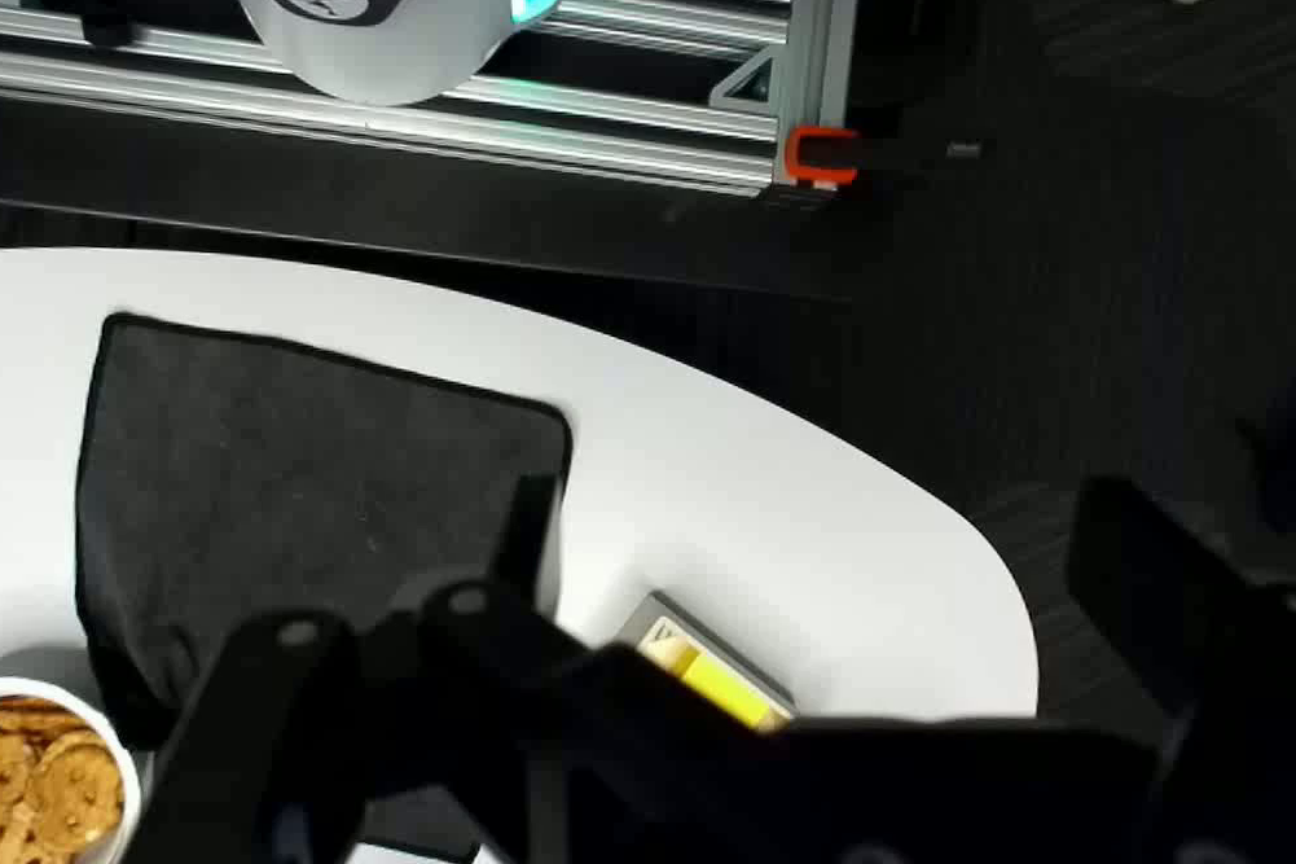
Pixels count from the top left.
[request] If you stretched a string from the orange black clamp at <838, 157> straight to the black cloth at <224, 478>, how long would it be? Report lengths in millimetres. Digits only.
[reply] 430
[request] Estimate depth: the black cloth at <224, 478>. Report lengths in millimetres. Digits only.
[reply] 617
